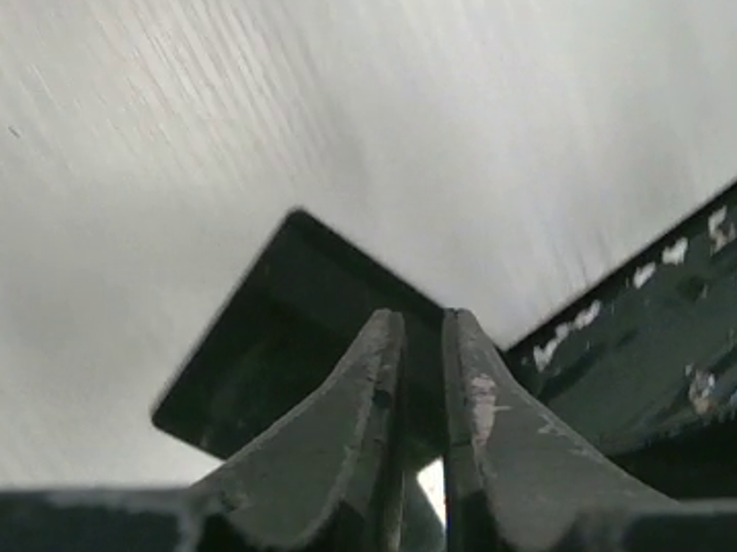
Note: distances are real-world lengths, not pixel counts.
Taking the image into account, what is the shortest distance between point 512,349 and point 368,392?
0.123 m

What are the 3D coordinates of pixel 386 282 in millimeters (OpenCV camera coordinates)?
(5, 1, 201)

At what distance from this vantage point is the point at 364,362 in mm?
117

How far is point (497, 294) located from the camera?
0.216 m

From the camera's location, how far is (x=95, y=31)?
0.160m

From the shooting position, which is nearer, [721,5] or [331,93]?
[331,93]

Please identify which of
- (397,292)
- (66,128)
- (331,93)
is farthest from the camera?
(397,292)

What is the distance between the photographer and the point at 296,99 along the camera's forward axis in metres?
0.180

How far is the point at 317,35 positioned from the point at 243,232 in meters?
0.043

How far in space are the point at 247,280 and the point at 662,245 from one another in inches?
4.64

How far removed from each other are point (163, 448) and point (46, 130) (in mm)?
69

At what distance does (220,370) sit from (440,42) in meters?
0.084

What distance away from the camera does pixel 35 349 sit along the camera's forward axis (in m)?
0.171

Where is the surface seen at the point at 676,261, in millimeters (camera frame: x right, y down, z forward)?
(85, -4, 240)

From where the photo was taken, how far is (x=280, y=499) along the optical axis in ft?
0.250

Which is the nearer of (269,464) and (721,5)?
(269,464)

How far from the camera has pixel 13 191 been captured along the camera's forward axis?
16.1 cm

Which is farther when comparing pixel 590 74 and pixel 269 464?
pixel 590 74

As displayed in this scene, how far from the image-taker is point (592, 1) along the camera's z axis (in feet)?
0.676

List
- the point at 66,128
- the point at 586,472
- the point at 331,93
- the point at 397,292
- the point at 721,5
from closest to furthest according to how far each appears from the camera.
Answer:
the point at 586,472
the point at 66,128
the point at 331,93
the point at 397,292
the point at 721,5

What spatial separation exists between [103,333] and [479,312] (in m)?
0.087

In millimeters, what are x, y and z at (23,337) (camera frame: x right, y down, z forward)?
(-63, 11, 169)

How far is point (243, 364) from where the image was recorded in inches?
7.50
